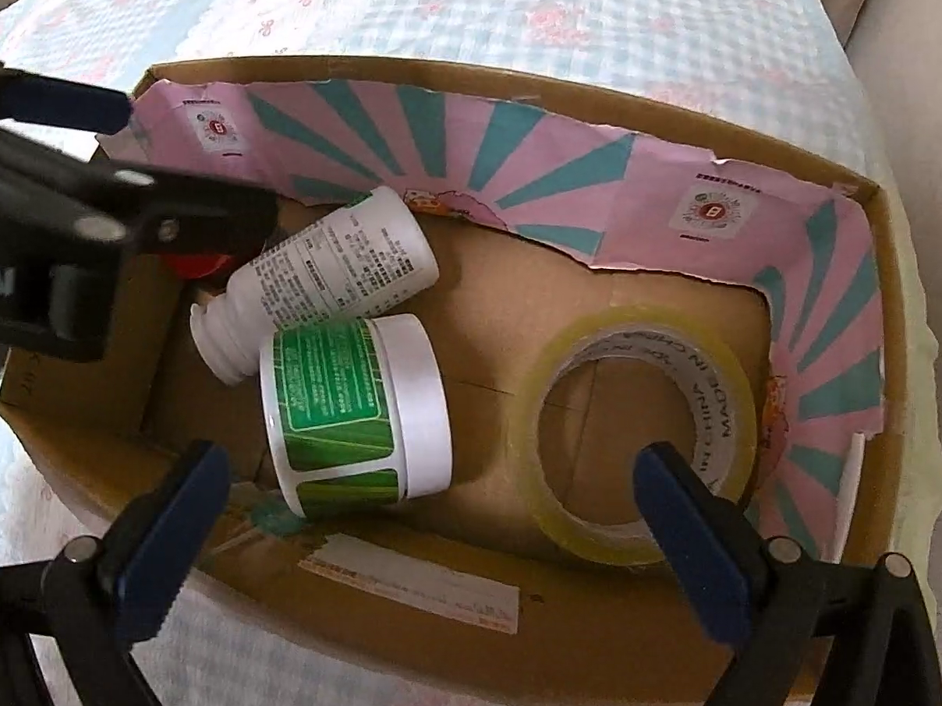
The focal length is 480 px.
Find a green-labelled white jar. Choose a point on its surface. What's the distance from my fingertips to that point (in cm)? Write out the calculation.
Where the fingertips would meet: pixel (432, 442), depth ~ 12.9 cm
Green-labelled white jar: pixel (348, 409), depth ~ 13.2 cm
Forward = object depth - fingertip depth = 13.2 - 12.9 = 0.3 cm
Right of the fingertips ~ -2.4 cm
Down from the fingertips ~ -0.9 cm
Straight-line distance = sqrt(forward**2 + right**2 + down**2) = sqrt(0.3**2 + (-2.4)**2 + (-0.9)**2) = 2.6 cm
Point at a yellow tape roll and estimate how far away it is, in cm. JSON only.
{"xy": [638, 425], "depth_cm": 17.9}
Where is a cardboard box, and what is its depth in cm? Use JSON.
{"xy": [582, 96], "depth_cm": 13.0}
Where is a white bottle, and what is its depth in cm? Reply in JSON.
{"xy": [326, 269], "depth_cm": 17.6}
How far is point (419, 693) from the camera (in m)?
0.15
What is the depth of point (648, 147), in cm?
13.2
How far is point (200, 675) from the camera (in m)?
0.17
